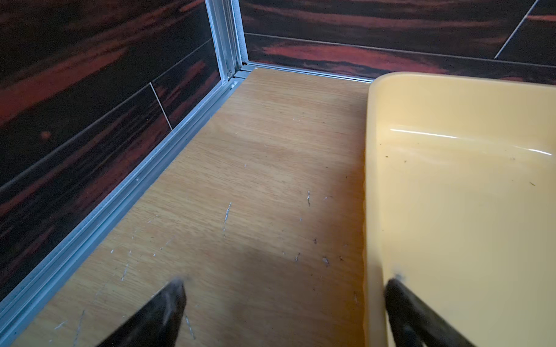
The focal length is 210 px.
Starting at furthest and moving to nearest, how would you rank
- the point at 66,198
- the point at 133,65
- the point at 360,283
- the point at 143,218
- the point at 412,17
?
the point at 412,17, the point at 133,65, the point at 66,198, the point at 143,218, the point at 360,283

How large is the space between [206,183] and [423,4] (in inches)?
14.85

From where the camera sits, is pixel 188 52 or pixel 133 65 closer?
pixel 133 65

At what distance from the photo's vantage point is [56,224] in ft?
0.749

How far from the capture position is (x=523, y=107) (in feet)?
0.654

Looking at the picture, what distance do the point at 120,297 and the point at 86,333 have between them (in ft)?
0.086

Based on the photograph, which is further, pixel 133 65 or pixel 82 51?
pixel 133 65

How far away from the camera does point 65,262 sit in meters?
0.217

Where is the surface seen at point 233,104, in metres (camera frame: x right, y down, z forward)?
(-0.070, -0.102, 0.324)

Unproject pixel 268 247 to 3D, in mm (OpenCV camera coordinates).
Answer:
(-9, 62, 182)

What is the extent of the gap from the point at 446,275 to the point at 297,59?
39.6 cm

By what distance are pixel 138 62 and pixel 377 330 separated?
13.99 inches

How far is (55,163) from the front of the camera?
215 mm

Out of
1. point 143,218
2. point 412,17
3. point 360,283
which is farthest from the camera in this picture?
point 412,17

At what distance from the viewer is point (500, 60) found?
307 mm

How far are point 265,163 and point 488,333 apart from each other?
0.220m

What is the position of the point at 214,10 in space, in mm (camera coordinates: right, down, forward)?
(-115, -276, 371)

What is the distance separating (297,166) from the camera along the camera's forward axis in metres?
0.240

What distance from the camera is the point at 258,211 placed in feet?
0.674

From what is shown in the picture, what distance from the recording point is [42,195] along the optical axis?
0.212 m

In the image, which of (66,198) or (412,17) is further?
(412,17)

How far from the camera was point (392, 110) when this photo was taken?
244 mm

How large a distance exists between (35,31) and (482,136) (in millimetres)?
449
